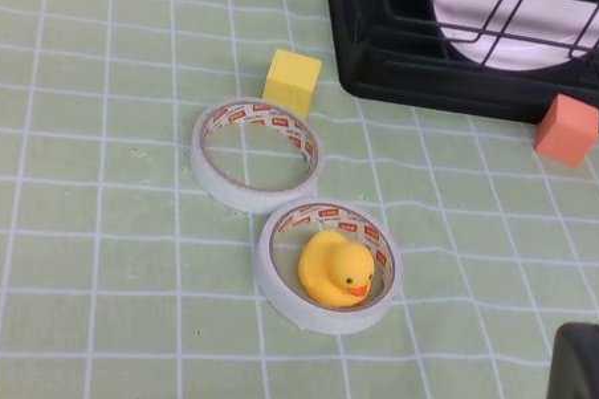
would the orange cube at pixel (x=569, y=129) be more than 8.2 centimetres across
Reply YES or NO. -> NO
